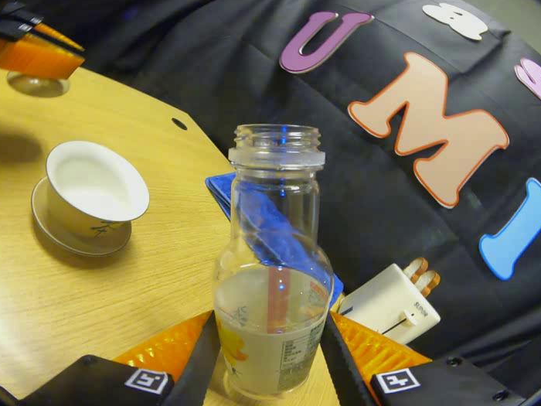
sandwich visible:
False.
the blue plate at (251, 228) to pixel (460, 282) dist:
Can't see any blue plate.
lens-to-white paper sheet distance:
Not visible.
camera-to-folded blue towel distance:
46.7cm.
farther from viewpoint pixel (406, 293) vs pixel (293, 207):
Pixel (406, 293).
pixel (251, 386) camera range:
10.2cm.
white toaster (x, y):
(393, 302)
